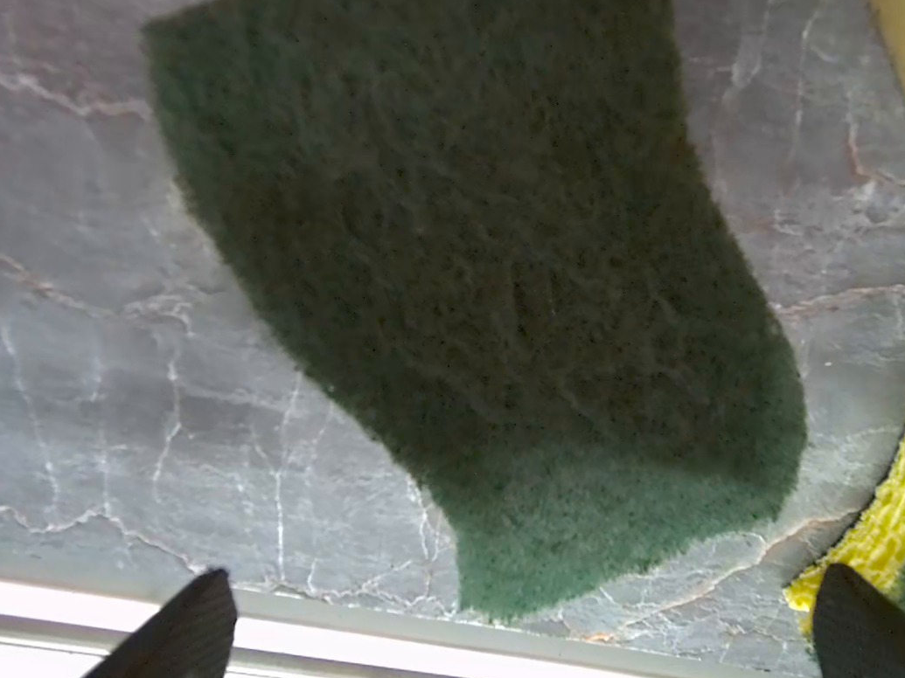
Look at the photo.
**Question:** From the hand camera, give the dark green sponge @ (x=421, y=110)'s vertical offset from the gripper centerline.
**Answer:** 7.1 centimeters up

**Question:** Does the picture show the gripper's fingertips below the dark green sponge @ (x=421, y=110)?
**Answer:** Yes

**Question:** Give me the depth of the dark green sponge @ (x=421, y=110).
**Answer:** About 7.5 centimeters

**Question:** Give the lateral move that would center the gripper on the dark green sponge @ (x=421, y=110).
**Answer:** 1.3 centimeters left

